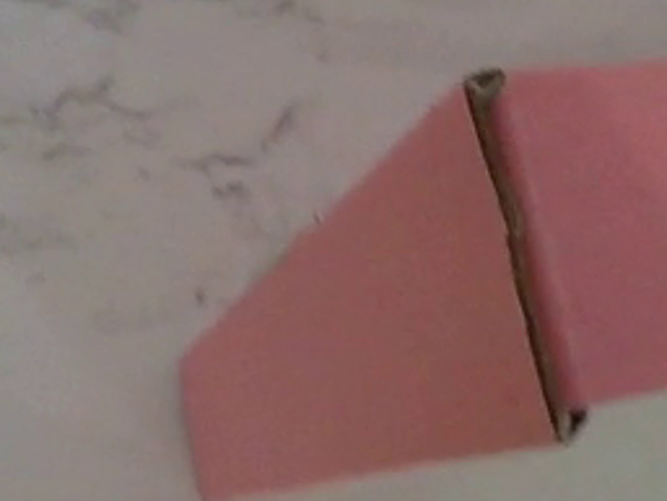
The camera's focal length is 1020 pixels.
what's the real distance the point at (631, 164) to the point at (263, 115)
149 mm
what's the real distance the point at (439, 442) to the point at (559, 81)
34 mm
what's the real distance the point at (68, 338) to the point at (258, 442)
58 mm
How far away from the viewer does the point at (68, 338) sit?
193 mm
